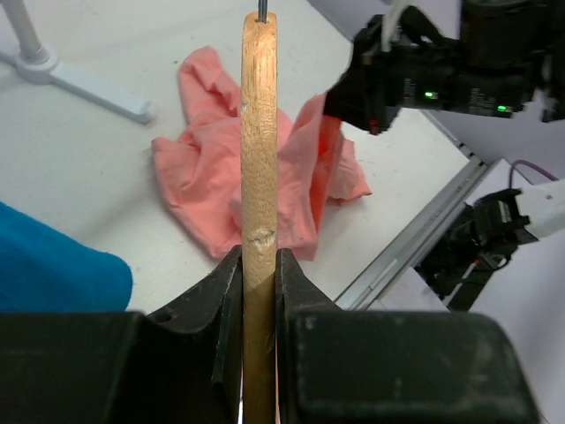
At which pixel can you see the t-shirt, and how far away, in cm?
[199, 169], 47.9 cm

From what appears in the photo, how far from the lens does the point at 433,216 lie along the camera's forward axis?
63.8 centimetres

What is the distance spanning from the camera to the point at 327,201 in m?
0.579

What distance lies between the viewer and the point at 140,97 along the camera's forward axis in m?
0.557

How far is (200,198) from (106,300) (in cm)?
28.1

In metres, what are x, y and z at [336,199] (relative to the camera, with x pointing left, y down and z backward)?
(-0.103, -0.027, -0.587)

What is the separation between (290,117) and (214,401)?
0.603m

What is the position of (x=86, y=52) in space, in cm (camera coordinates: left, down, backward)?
(31.1, -26.6, -56.2)

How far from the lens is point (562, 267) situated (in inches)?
26.93

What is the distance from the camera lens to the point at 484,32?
240 mm

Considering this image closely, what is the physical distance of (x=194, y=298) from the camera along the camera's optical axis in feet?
0.294

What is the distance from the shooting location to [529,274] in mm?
650

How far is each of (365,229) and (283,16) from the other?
507 millimetres

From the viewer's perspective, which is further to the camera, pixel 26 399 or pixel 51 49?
pixel 51 49

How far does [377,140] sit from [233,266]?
2.038ft

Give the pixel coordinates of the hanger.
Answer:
(259,132)

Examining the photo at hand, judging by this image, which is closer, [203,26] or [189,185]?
[189,185]

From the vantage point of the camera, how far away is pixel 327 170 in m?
0.433
